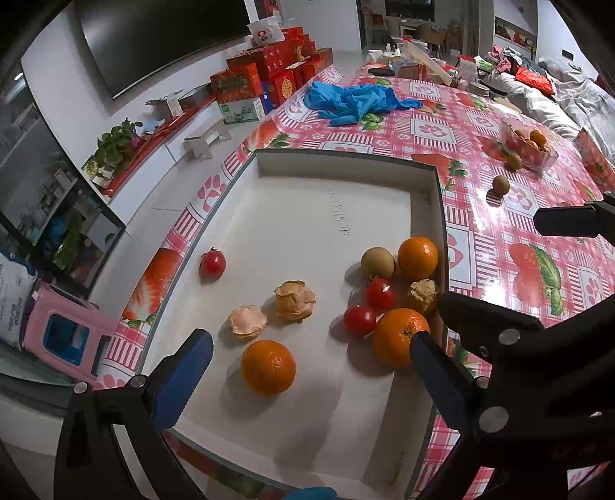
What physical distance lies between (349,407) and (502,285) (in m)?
0.172

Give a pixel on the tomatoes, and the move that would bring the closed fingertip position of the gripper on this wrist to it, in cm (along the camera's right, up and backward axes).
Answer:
(381,294), offset (5.0, 1.3, -3.0)

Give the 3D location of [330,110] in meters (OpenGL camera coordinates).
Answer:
(0.038, 0.277, -0.365)

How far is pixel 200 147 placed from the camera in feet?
4.415

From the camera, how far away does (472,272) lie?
179 millimetres

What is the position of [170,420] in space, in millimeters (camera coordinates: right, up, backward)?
(-50, -56, -61)

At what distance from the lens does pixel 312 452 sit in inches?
4.95

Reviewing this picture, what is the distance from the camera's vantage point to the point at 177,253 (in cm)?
21.2

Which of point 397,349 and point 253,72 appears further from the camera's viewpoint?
point 253,72

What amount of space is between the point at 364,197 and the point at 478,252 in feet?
0.430

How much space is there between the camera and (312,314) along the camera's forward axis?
0.180m

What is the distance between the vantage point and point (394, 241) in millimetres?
204

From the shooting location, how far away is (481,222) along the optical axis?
20.5 cm

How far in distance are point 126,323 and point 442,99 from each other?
0.674 metres

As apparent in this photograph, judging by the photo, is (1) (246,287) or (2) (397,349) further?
(1) (246,287)

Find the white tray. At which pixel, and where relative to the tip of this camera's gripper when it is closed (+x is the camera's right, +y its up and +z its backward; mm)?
[338, 185], offset (32, 121, -120)

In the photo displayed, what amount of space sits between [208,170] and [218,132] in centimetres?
39.6

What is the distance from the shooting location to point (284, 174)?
272mm

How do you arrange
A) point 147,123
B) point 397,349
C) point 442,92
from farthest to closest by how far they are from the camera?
point 147,123
point 442,92
point 397,349
